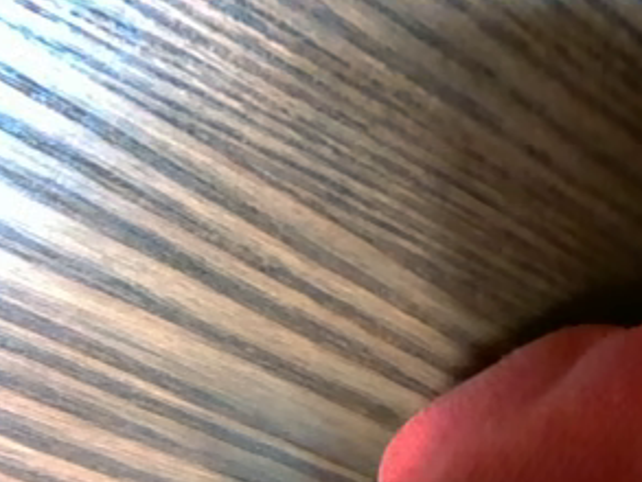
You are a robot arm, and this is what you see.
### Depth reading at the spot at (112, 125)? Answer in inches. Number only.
2.8

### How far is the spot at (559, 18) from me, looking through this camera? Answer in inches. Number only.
2.3

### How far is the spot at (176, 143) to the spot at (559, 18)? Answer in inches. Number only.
1.5

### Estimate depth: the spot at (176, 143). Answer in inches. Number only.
2.8

